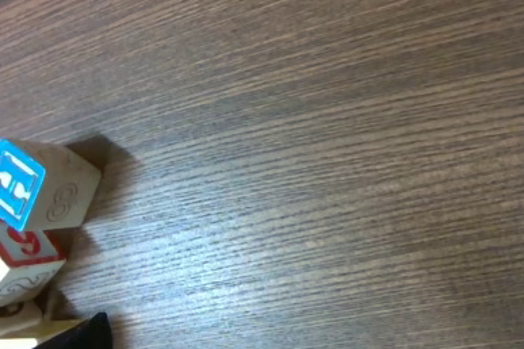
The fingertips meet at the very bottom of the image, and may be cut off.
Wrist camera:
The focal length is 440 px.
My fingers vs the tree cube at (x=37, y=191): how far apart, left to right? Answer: left: 11.7 centimeters
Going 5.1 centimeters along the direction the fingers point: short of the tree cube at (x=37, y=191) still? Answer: yes
